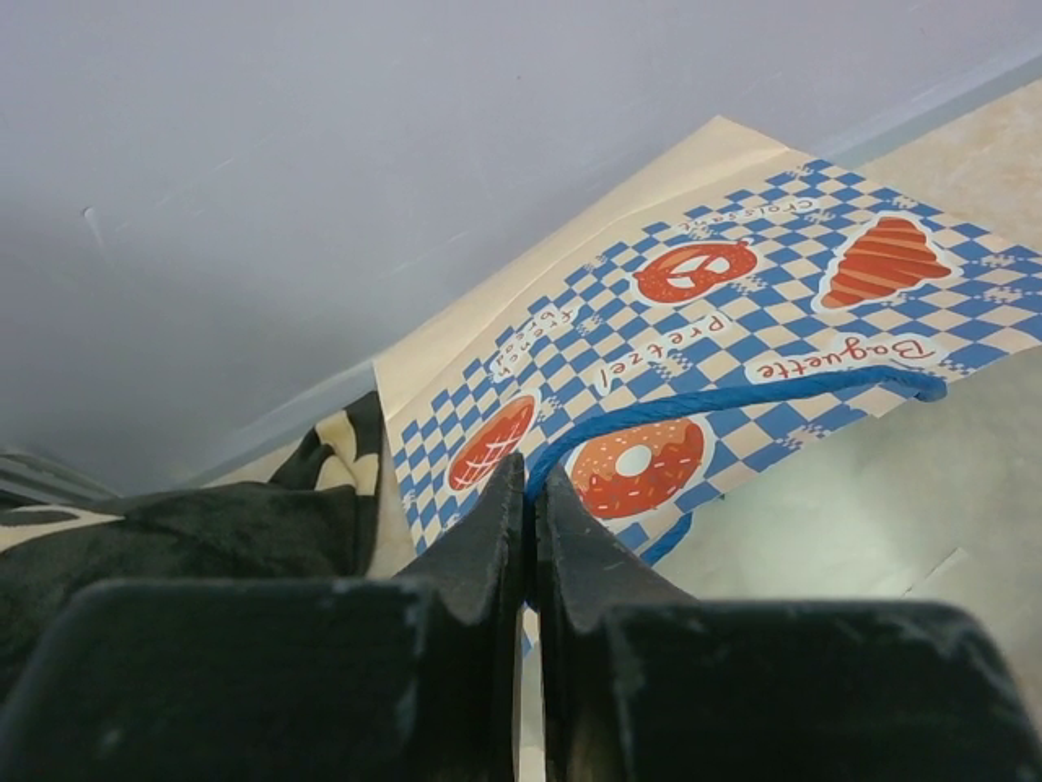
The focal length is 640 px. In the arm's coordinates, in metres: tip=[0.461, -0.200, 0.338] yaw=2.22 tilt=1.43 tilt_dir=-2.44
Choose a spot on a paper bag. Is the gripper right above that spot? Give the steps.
Paper bag: at (746, 261)
Where the gripper would land: (708, 667)
Error right in the picture ~ 0.062 m
Error up in the picture ~ 0.134 m
Picture right, in the arm's axes = (cos(yaw), sin(yaw)) = (cos(2.22), sin(2.22)) = (-0.605, 0.797)
Picture up, in the arm's axes = (-sin(yaw), cos(yaw)) = (-0.797, -0.605)
Move = error right * picture right + error up * picture up = 0.062 * (-0.605, 0.797) + 0.134 * (-0.797, -0.605) = (-0.144, -0.032) m
Target = tip + move = (0.461, -0.200) + (-0.144, -0.032) = (0.317, -0.232) m
Distance to move = sqrt((-0.144)**2 + (-0.032)**2) = 0.148 m
Lined up (within 0.02 m)? 0.148 >= 0.02, so no
